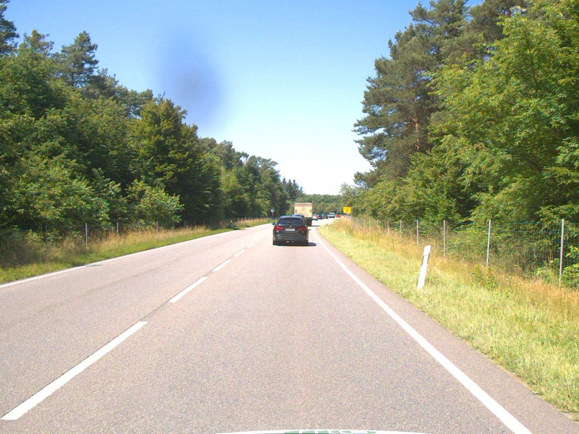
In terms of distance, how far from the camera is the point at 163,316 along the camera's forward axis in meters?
8.78

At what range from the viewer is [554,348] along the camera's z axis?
6360 millimetres

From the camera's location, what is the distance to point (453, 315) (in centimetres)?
850

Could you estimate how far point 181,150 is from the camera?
2211 inches

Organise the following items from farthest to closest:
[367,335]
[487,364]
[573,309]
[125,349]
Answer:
[573,309], [367,335], [125,349], [487,364]

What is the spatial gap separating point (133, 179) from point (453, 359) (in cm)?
4899

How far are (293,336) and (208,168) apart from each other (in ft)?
205

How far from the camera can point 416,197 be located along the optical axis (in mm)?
40161

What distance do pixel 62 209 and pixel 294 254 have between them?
591 inches

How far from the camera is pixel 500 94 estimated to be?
52.2 ft

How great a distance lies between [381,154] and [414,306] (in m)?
53.2

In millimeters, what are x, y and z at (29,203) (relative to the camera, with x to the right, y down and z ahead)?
(-14102, -724, 31934)

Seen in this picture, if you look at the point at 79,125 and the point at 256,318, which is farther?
the point at 79,125

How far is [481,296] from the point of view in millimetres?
10237

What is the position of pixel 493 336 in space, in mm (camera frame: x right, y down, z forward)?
(2459, 1380, 7028)

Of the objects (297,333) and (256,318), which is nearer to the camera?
(297,333)

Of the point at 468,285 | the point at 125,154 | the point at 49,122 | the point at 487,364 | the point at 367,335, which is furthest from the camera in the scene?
the point at 125,154

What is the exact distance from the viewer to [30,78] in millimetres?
37171

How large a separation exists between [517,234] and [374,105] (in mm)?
40686

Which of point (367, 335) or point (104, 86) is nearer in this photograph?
point (367, 335)

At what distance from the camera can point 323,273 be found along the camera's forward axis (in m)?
15.7

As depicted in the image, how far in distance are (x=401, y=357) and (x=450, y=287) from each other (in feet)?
17.6

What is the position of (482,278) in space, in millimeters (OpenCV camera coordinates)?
(4207, 1287, 12694)
